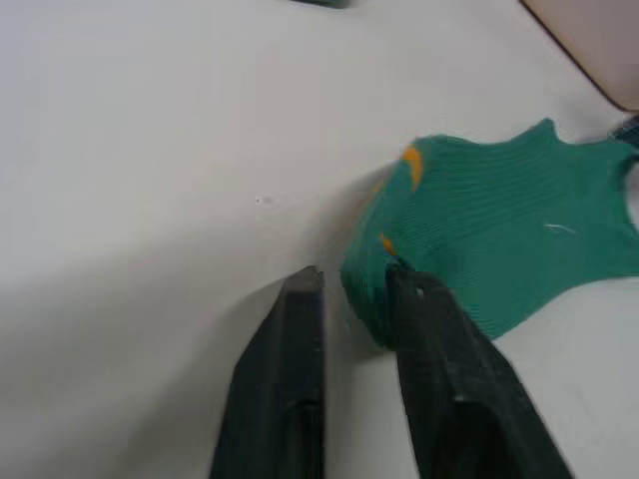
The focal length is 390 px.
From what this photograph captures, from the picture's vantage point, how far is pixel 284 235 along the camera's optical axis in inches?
4.34

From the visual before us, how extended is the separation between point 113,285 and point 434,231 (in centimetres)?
9.2

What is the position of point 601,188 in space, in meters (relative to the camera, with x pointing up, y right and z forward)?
(0.025, 0.140, 0.196)

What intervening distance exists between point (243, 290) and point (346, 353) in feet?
0.097

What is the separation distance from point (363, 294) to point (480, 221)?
0.228ft

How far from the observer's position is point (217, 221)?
0.105m

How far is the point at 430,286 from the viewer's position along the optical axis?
0.260 feet

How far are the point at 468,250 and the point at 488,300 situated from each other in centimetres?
1.7

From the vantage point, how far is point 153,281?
0.298ft

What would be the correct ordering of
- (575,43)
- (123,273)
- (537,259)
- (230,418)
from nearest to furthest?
(230,418) → (123,273) → (537,259) → (575,43)

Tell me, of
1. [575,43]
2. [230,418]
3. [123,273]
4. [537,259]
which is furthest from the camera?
[575,43]

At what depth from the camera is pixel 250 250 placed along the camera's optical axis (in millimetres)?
104

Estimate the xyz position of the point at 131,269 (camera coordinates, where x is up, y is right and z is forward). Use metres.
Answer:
(-0.007, -0.043, 0.090)

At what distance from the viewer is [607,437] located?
121 millimetres

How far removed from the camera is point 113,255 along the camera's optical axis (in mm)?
90

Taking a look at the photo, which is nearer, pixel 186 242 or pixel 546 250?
pixel 186 242

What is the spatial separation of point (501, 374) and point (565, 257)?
0.378 ft

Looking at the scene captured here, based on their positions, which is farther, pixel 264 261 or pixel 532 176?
pixel 532 176

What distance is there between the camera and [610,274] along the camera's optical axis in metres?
0.167

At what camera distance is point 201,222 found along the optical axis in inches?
4.05

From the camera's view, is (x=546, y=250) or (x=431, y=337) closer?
(x=431, y=337)

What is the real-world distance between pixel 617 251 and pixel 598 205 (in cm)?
2.5

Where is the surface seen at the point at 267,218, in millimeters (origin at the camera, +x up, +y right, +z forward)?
(5, -15, 111)
